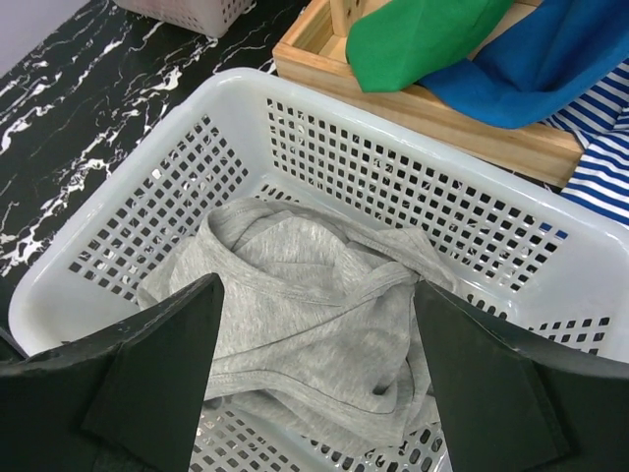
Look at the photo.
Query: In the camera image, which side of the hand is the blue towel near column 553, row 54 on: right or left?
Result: right
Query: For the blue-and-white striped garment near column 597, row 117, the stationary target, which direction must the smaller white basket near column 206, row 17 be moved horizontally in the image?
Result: right
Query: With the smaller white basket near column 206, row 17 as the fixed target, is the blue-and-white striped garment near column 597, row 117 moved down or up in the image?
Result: up
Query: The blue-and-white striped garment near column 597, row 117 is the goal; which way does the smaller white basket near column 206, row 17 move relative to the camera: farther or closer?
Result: closer
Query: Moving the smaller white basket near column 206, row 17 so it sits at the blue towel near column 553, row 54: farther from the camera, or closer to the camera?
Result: closer
